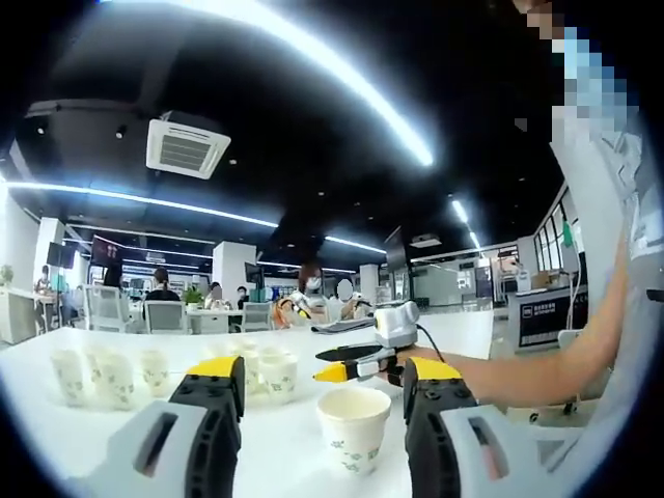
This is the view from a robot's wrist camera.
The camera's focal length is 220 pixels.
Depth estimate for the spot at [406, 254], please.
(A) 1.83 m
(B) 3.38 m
A
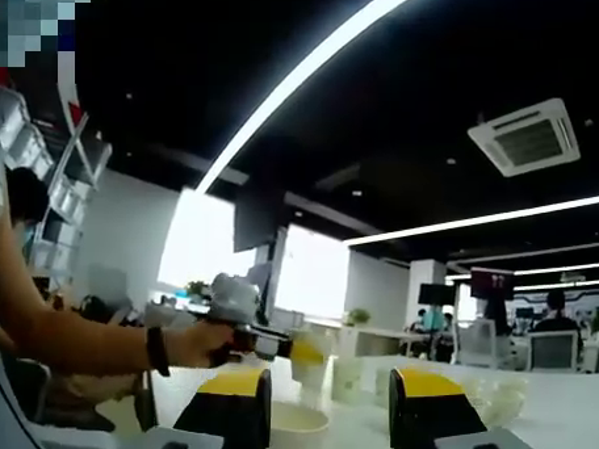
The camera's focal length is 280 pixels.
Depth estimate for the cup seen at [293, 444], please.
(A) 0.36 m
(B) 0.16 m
B
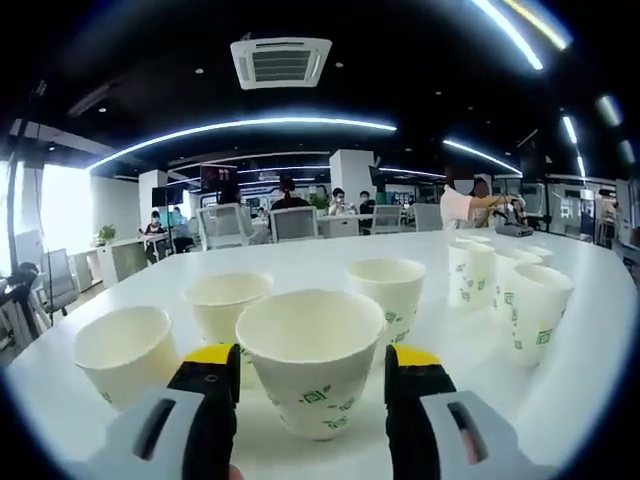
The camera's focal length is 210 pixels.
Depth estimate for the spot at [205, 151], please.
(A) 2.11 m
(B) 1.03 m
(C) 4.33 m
C
